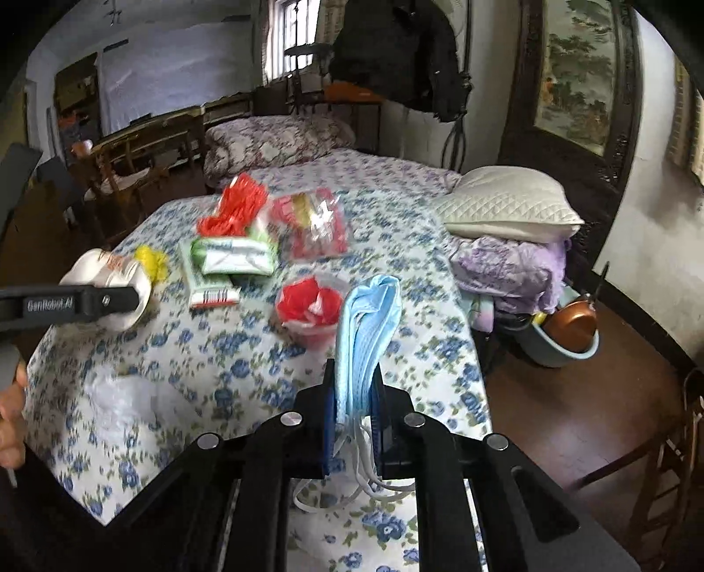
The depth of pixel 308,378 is 17.1cm.
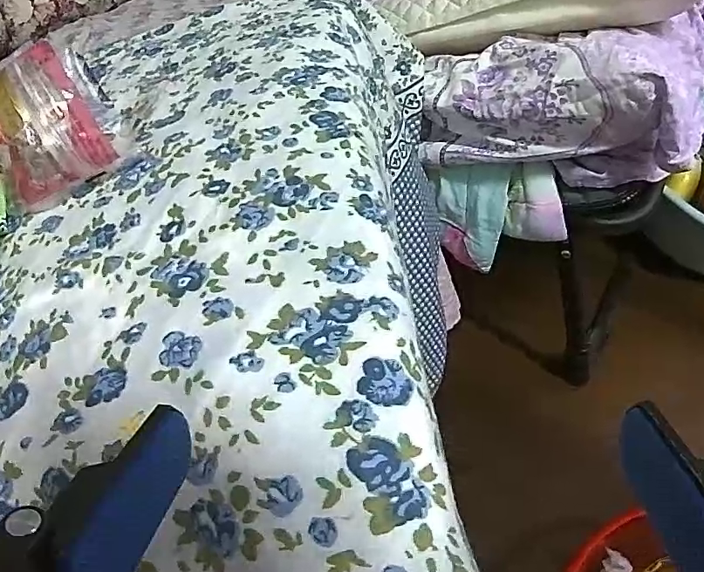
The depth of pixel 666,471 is 8.3cm.
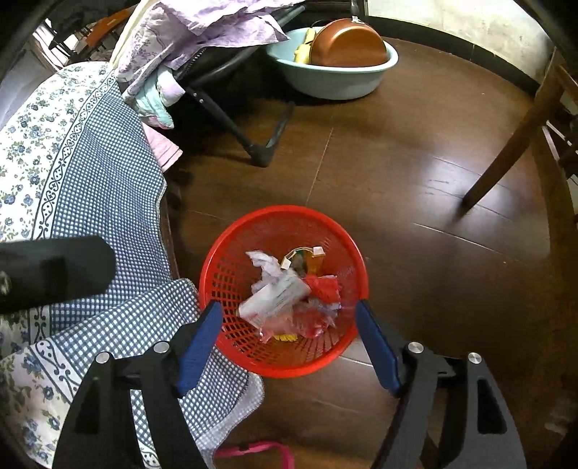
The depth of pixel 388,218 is 42.7cm.
